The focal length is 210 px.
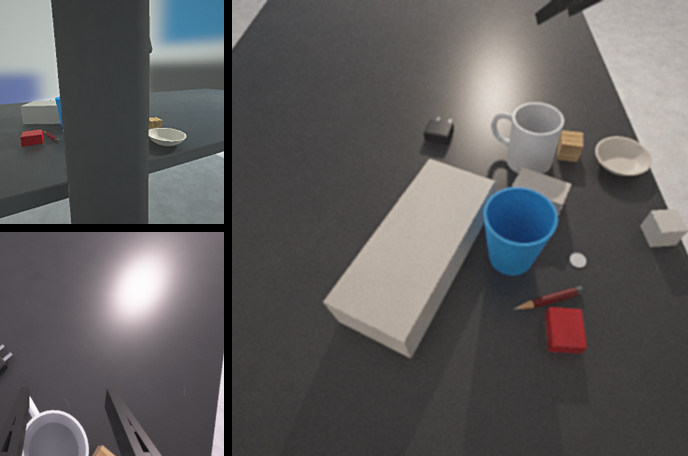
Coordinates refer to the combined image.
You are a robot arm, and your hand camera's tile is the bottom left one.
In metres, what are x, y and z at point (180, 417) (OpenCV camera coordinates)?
(0.097, 0.110, 0.365)

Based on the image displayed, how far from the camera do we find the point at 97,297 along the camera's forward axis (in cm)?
44.2

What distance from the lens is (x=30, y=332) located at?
36.4cm

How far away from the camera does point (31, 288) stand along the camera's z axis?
0.413 meters

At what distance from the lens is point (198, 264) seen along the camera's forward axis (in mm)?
560

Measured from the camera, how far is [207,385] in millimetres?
404

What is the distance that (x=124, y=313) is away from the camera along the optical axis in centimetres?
43.7

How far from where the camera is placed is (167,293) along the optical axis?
0.490 m

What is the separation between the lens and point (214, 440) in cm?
104.8

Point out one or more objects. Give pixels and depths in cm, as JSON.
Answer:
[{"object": "mug", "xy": [54, 449], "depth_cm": 28.8}]
